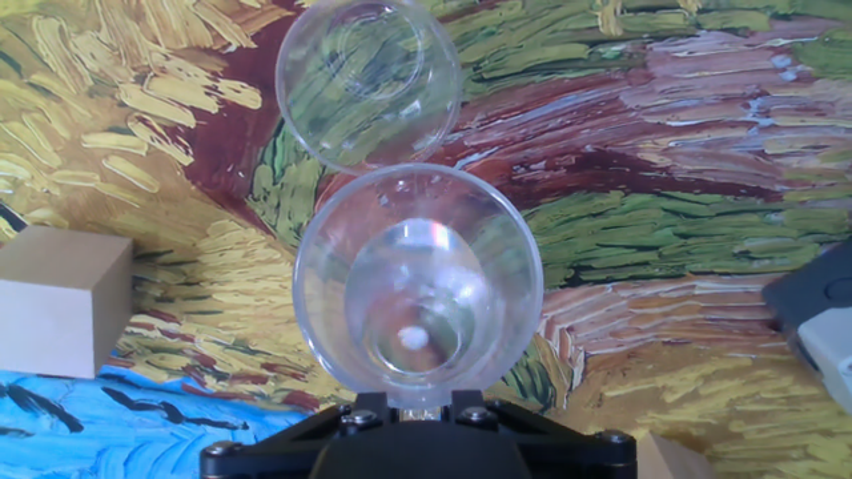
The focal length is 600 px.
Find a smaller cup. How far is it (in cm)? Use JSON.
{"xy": [369, 80], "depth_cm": 33.2}
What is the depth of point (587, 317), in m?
0.413
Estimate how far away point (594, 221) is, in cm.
38.0
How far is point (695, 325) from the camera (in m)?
0.422
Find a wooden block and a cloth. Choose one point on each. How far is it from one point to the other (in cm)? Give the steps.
Wooden block: at (60, 300), depth ≈ 31.2 cm
Cloth: at (692, 147), depth ≈ 36.4 cm
Gap in the image plane ≈ 35.9 cm
Depth gap = 36.4 - 31.2 = 5.2 cm
Distance = √(gap in the image plane² + depth gap²) = √(35.9² + 5.2²) = 36.3 cm
